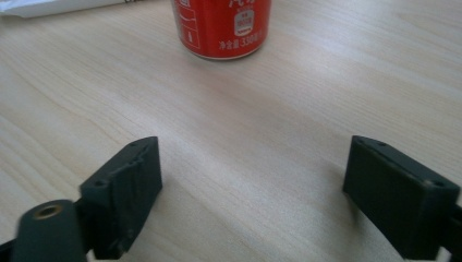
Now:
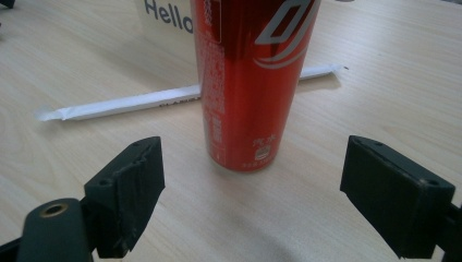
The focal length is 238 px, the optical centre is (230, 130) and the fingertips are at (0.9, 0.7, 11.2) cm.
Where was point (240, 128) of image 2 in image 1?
out of view
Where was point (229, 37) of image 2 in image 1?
out of view
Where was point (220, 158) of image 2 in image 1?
[193, 40]
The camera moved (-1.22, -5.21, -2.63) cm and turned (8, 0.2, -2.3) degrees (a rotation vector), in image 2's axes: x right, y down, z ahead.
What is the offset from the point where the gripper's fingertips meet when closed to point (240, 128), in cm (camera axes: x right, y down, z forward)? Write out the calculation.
In image 1: out of view, so can't triangulate
Depth ~ 13.6 cm
Right of the camera = (x - centre x) * depth / focal length = (240 - 230) * 13.6 / 238 = 0.6 cm
Down from the camera = (y - centre y) * depth / focal length = (128 - 130) * 13.6 / 238 = -0.1 cm
From the fingertips = (right, down, depth) - fingertips = (0.6, -0.1, 13.6) - (0.9, 0.7, 11.2) = (-0.3, -0.8, 2.4) cm
Between the fingers? no
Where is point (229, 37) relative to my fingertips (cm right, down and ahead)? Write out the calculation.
In image 1: out of view, so can't triangulate
Depth ~ 9.8 cm
Right of the camera = (x - centre x) * depth / focal length = (229 - 230) * 9.8 / 238 = 0.0 cm
Down from the camera = (y - centre y) * depth / focal length = (37 - 130) * 9.8 / 238 = -3.8 cm
From the fingertips = (right, down, depth) - fingertips = (0.0, -3.8, 9.8) - (0.9, 0.7, 11.2) = (-0.9, -4.5, -1.4) cm
Between the fingers? no
